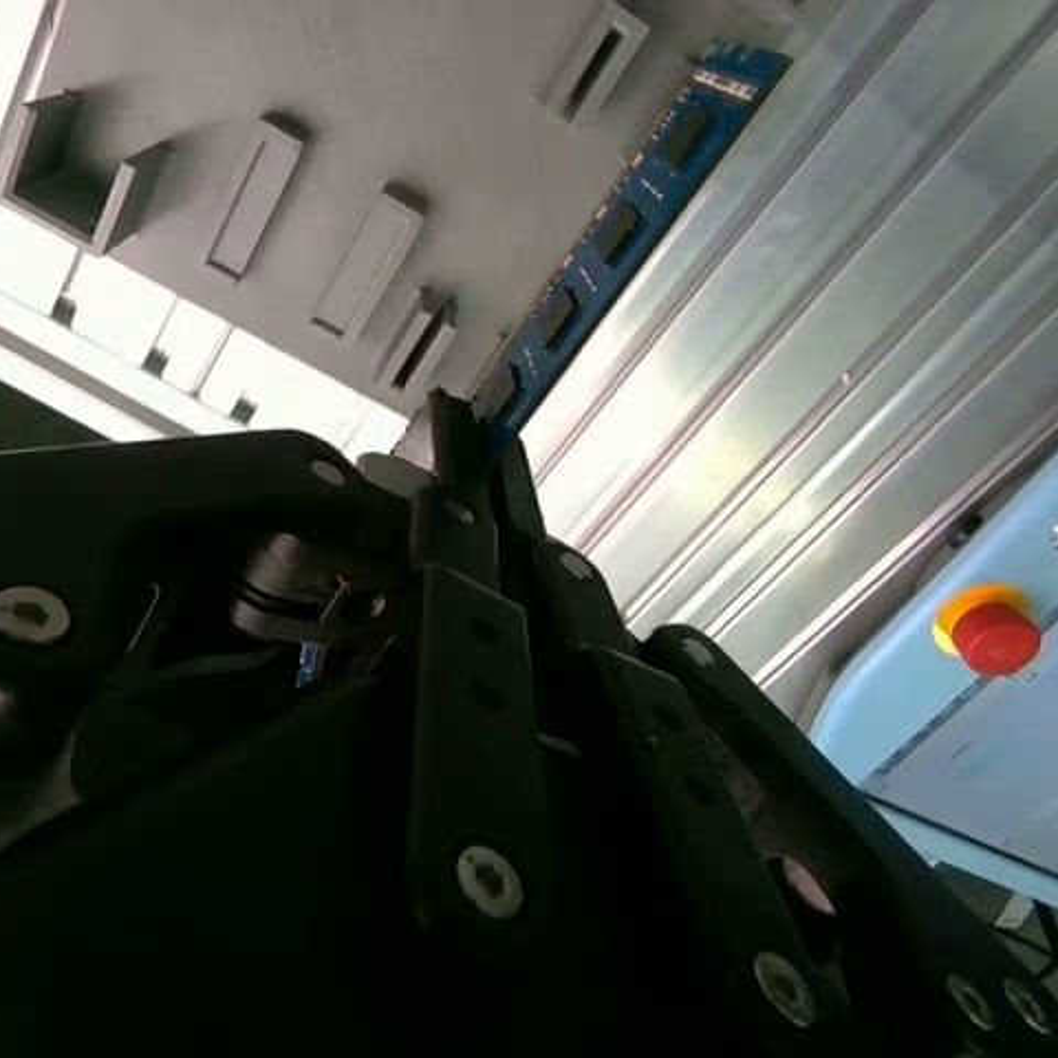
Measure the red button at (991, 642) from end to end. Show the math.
True span: about 2.8 cm
Opposite edges: (969, 665), (1021, 614)
Span in pixels = sqrt((1021 - 969)^2 + (665 - 614)^2) = 73 px
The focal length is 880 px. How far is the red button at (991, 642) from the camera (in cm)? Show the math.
Depth = focal length * true span / span in pixels = 880 * 2.8 / 73 = 33.8 cm
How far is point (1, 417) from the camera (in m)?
1.263
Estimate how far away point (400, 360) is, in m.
0.317
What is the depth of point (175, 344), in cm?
34.8
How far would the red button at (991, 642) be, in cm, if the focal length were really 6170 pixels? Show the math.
Depth = focal length * true span / span in pixels = 6170 * 2.8 / 73 = 236.7 cm
